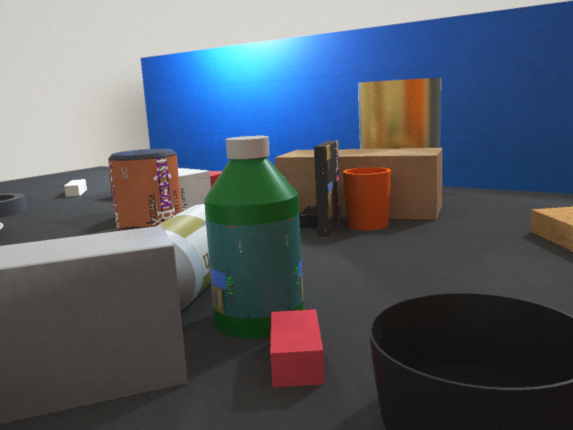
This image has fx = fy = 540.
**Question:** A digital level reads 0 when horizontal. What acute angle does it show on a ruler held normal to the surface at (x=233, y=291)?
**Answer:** About 0°

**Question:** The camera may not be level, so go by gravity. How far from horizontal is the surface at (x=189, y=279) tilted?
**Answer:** About 89°

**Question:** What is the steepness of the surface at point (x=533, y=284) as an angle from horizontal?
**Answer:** About 0°

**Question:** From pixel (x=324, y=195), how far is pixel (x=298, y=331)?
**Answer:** About 12.0 in

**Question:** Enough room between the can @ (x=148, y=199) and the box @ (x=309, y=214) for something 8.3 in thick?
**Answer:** Nope

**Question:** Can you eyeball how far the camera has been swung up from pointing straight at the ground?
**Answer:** About 78°

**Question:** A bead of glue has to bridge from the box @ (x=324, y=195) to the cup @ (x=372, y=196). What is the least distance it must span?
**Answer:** About 0.3 in

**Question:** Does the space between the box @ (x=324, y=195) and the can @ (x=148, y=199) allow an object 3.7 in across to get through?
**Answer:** Yep

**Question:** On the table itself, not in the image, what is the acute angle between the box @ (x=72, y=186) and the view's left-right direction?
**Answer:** About 80°

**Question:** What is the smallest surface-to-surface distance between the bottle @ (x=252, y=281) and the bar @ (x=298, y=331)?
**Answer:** About 0.3 in

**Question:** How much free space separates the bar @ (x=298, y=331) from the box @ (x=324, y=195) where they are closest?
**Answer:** About 10.6 in

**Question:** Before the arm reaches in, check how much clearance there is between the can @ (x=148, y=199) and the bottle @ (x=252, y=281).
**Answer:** About 7.5 in

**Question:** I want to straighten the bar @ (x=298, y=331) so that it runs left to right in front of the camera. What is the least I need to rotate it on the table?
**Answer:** About 89°

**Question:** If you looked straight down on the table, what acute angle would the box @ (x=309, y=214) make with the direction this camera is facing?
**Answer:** About 17°

